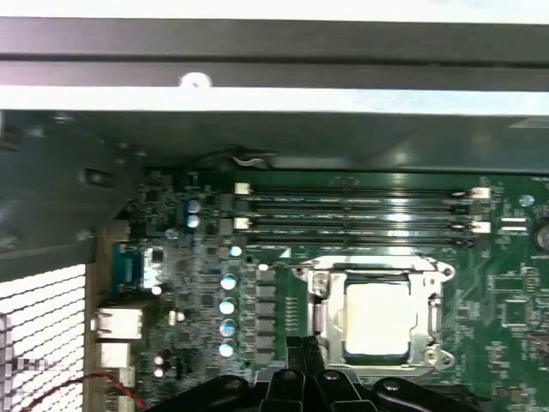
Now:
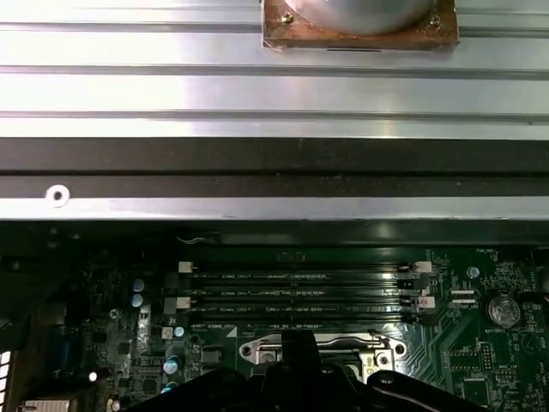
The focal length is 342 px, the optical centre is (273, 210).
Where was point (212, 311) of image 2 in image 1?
[265, 232]
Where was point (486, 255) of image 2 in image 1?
[542, 183]
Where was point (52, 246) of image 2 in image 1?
[120, 162]
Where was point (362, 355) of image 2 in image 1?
[411, 276]
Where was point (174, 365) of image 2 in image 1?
[232, 281]
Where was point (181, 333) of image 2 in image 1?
[238, 252]
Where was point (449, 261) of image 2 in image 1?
[503, 189]
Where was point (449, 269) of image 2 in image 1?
[502, 197]
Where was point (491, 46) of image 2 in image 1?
out of view
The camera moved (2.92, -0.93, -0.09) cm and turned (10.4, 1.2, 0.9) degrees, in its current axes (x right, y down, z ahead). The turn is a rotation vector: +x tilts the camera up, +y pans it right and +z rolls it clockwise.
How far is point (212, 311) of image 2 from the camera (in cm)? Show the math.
In image 1: (265, 232)
Lens distortion: small
With the camera's turn undone = (265, 232) rotated by (-10.4, -1.2, -0.9) degrees = (258, 296)
Disparity in x = 258 - 212 = 46 px
Pixels from centre = 258 - 273 = -15 px
Depth = (focal length · move right - pixels from centre · move ahead) / disparity = (342 · 2.92 - (-15) · (-0.09)) / 46 = (998.64 - 1.35) / 46 = 997.29 / 46 = 21.7 cm
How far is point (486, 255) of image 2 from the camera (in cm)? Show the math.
In image 1: (542, 183)
Lens distortion: small
With the camera's turn undone = (542, 183) rotated by (-10.4, -1.2, -0.9) degrees = (531, 241)
Disparity in x = 531 - 486 = 45 px
Pixels from centre = 531 - 273 = 258 px
Depth = (focal length · move right - pixels from centre · move ahead) / disparity = (342 · 2.92 - 258 · (-0.09)) / 45 = (998.64 - (-23.22)) / 45 = 1021.86 / 45 = 22.7 cm
